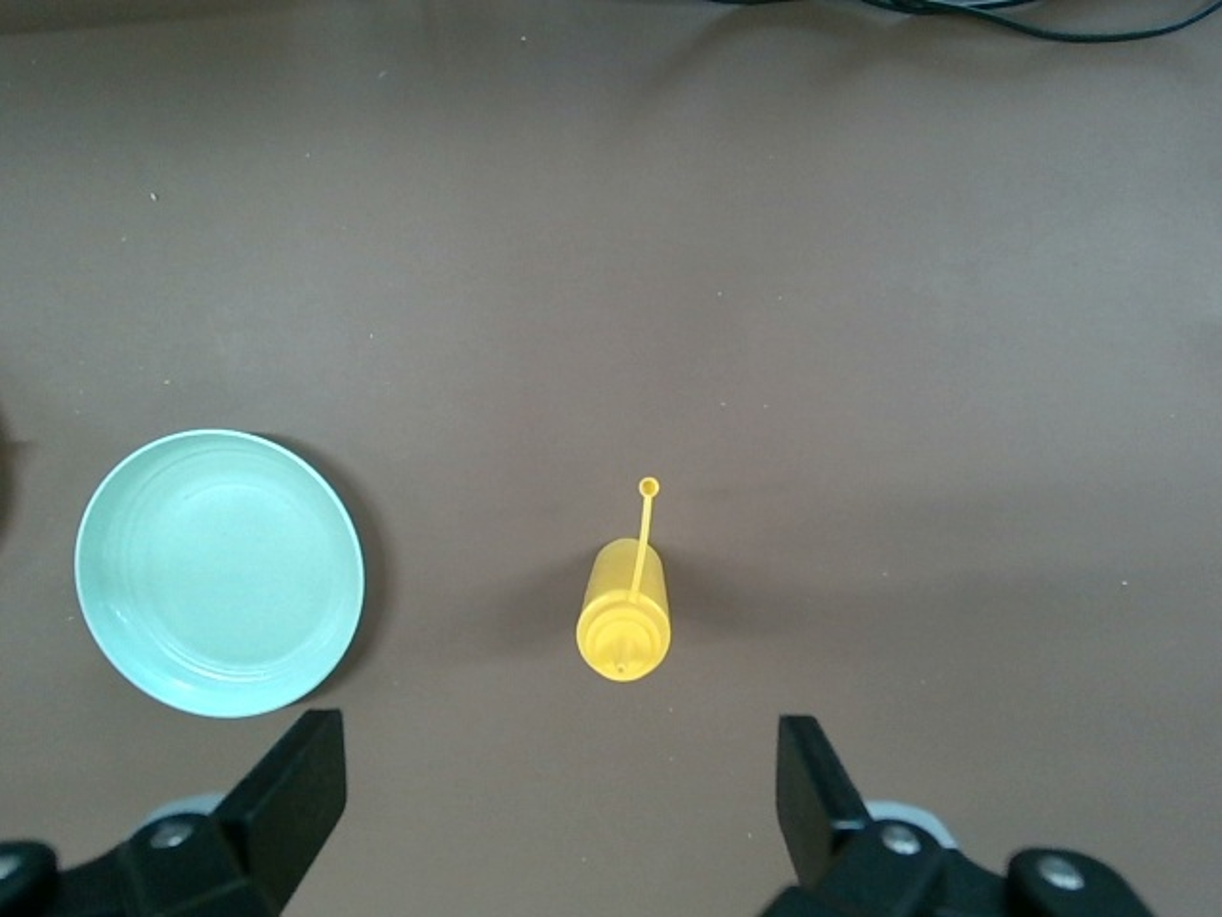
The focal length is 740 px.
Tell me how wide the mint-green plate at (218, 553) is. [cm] 19.6 cm
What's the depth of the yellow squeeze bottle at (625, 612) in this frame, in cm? 36.6 cm
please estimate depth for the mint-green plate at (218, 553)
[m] 0.515 m
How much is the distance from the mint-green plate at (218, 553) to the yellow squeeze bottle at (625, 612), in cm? 32.0 cm
